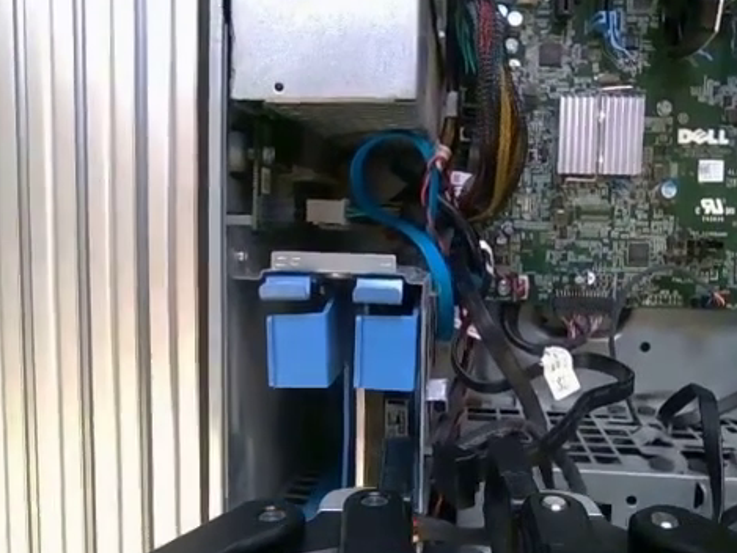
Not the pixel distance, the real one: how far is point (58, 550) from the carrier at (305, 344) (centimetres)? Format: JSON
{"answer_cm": 31.4}
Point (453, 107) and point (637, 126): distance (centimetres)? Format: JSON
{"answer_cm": 9.6}
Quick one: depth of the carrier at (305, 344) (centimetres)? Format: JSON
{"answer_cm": 22.0}
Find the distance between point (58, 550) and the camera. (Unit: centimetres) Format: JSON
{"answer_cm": 42.0}
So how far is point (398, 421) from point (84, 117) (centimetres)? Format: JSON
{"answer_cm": 29.3}
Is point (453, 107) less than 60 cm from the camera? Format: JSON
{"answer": true}
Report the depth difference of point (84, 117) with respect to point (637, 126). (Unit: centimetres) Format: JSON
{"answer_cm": 7.8}
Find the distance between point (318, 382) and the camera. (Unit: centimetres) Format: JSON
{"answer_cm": 22.0}
